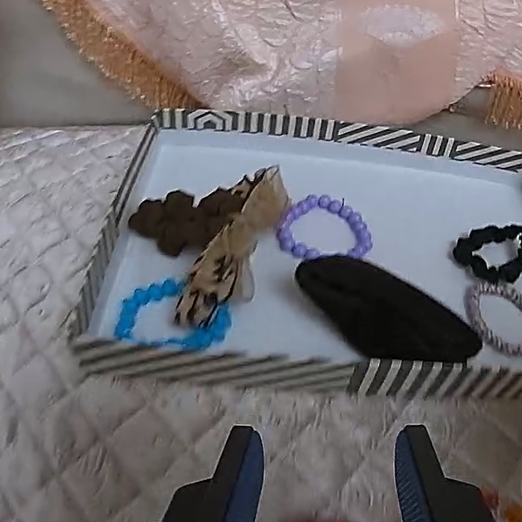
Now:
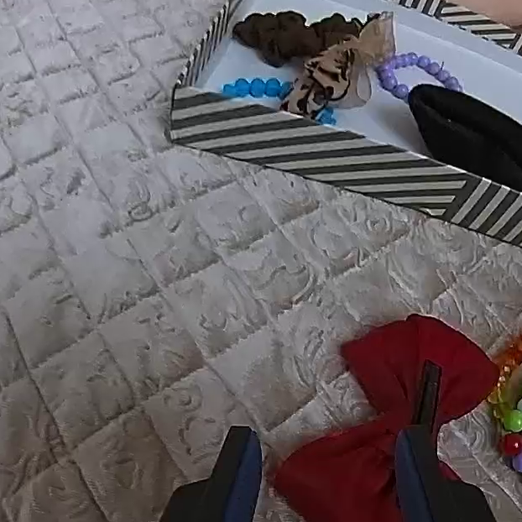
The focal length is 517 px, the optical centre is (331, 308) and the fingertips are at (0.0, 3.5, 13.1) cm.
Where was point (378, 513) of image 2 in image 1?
out of view
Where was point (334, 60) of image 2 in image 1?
[211, 266]
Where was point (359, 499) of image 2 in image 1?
out of view
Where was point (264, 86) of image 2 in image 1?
[160, 291]
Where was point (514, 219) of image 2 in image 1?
[419, 380]
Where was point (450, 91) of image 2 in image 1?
[336, 260]
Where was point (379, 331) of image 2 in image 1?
out of view
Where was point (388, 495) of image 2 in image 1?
out of view
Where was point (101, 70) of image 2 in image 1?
[18, 294]
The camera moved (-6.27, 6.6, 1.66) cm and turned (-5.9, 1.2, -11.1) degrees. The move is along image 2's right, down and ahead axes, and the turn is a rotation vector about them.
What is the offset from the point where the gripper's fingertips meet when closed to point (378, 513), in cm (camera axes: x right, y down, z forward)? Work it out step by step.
Same point in image 1: out of view, so can't triangulate
Depth by eye ≈ 15.7 cm
Right of the camera ≈ 1.5 cm
Down from the camera ≈ 6.6 cm
Offset = (right, down, depth) - fingertips = (1.5, 6.6, 15.7) - (0.0, 3.5, 13.1) = (1.5, 3.1, 2.6) cm
Would closing now pinch that exact spot? no
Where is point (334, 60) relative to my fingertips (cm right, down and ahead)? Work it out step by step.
Same point in image 1: (211, 266)
Lens distortion: too large to triangulate
Depth by eye ≈ 25.4 cm
Right of the camera ≈ 0.1 cm
Down from the camera ≈ -13.3 cm
Offset = (right, down, depth) - fingertips = (0.1, -13.3, 25.4) - (0.0, 3.5, 13.1) = (0.1, -16.8, 12.3) cm
Would closing now pinch that exact spot? no
